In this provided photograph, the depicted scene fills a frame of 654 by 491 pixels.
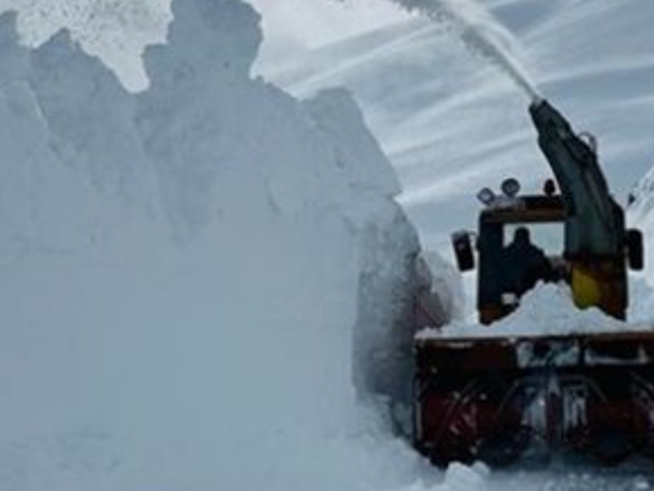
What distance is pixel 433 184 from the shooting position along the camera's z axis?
235 ft

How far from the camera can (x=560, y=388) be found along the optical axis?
12776mm

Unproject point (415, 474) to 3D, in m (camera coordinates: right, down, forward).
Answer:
(0.72, 1.87, 12.31)

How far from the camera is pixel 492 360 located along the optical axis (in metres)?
12.7

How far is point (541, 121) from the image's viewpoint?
1434cm

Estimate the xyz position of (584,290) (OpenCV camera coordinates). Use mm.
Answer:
(2578, 447, 14965)

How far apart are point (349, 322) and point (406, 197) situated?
56374mm

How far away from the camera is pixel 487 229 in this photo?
15837mm

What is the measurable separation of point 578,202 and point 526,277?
1.41 meters

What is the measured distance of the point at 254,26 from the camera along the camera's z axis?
11.5 metres

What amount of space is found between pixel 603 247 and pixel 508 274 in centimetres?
132

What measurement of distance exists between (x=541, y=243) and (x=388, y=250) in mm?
3482

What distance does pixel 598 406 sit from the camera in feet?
41.9

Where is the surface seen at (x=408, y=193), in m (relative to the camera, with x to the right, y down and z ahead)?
(3.88, -2.50, 70.98)

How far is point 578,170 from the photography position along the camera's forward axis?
570 inches

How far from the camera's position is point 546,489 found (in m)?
11.6
